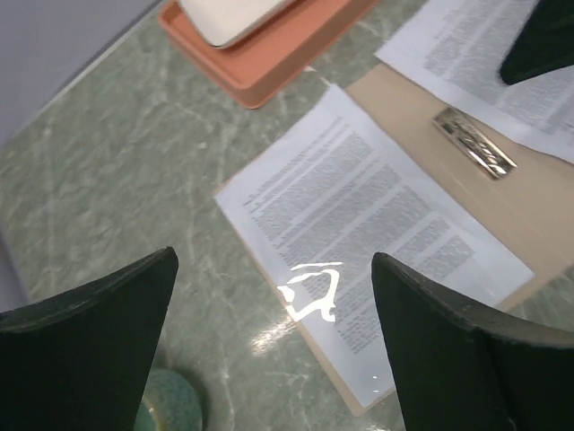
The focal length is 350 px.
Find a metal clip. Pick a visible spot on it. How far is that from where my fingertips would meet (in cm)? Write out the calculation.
Where the fingertips would meet: pixel (271, 259), depth ~ 14.9 cm
Metal clip: pixel (451, 121), depth ~ 39.7 cm
Ahead = object depth - fingertip depth = 39.7 - 14.9 = 24.8 cm
Right of the fingertips ~ 19.5 cm
Down from the fingertips ~ -12.7 cm
Straight-line distance = sqrt(ahead**2 + right**2 + down**2) = sqrt(24.8**2 + 19.5**2 + (-12.7)**2) = 34.0 cm
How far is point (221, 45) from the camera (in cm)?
46.5
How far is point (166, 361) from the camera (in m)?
0.413
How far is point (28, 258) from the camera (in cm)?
51.1
